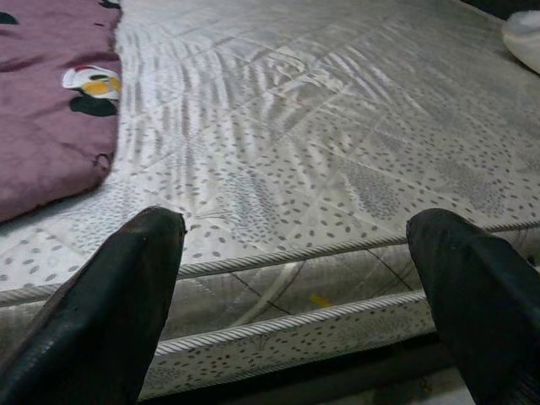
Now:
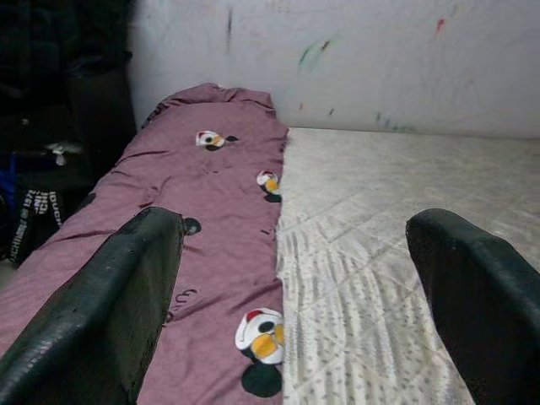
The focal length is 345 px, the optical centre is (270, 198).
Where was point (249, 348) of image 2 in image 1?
[78, 88]
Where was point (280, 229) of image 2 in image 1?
[120, 30]
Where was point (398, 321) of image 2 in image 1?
[236, 78]
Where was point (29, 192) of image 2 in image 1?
out of view
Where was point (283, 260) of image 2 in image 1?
[122, 48]
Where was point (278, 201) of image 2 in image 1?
[117, 8]
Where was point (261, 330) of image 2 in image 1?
[92, 78]
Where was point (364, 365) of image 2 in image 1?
[200, 101]
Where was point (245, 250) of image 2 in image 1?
[75, 34]
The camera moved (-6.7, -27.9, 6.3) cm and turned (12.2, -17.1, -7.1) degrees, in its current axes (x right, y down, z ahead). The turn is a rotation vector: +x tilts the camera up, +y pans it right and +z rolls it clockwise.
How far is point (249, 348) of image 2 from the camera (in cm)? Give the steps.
Same point in image 1: (78, 88)
Lens distortion: small
Corrected for the turn = (78, 88) rotated by (-12.2, 17.1, 7.1) degrees = (210, 159)
Disparity in y = 159 - 348 = -189 px
Pixels from centre = 159 - 198 = -39 px
Depth = (focal length * move down - pixels from centre * move ahead) / disparity = (345 * (-27.9) - (-39) * 6.3) / (-189) = (-9625.5 - (-245.7)) / (-189) = -9379.8 / (-189) = 49.6 cm
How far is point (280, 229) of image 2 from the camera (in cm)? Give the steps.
Same point in image 1: (120, 30)
Lens distortion: small
Corrected for the turn = (120, 30) rotated by (-12.2, 17.1, 7.1) degrees = (252, 113)
Disparity in y = 113 - 229 = -116 px
Pixels from centre = 113 - 198 = -85 px
Depth = (focal length * move down - pixels from centre * move ahead) / disparity = (345 * (-27.9) - (-85) * 6.3) / (-116) = (-9625.5 - (-535.5)) / (-116) = -9090 / (-116) = 78.4 cm
